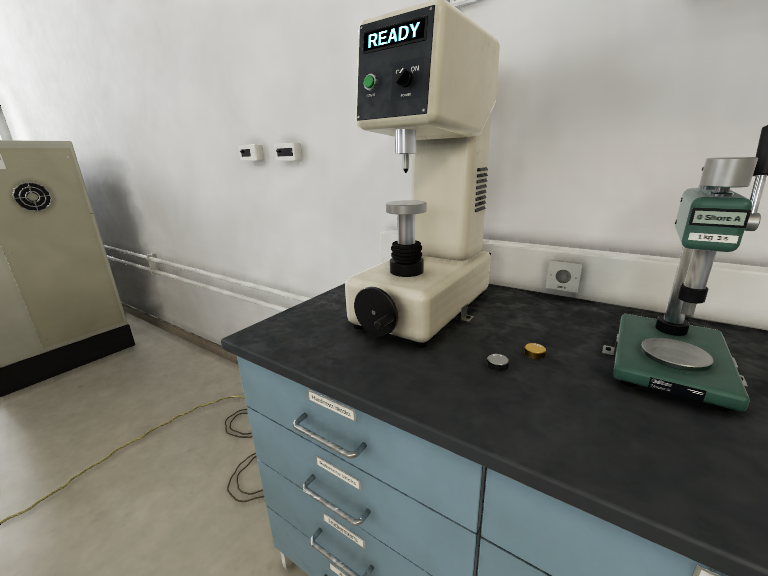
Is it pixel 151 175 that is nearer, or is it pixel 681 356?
pixel 681 356

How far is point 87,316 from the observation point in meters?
2.355

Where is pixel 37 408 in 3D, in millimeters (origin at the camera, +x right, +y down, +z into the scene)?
(-1911, 664, 1971)

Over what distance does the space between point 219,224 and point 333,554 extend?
5.536 ft

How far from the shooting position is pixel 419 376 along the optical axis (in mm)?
666

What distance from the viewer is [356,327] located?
0.853m

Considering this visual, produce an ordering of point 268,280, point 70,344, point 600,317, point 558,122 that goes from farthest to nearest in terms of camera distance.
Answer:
point 70,344, point 268,280, point 558,122, point 600,317

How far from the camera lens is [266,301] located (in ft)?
6.420

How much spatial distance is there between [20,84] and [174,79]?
2431mm

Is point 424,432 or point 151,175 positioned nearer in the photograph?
point 424,432

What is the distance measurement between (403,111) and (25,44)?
148.28 inches

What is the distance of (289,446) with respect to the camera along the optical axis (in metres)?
0.862

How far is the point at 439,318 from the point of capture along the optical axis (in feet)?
2.531

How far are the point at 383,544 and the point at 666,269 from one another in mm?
903

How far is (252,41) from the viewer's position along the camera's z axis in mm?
1456

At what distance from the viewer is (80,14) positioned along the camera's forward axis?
2141mm

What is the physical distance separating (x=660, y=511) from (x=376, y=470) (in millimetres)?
450

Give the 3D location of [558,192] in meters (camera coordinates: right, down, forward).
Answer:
(0.488, -0.267, 1.000)

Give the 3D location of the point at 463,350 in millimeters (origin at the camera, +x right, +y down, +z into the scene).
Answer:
(167, 131, 749)

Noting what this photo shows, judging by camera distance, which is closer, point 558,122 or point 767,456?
point 767,456

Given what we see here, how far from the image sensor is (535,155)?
1.004 metres

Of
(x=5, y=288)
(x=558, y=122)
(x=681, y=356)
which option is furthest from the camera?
(x=5, y=288)

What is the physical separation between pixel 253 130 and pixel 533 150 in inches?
48.01
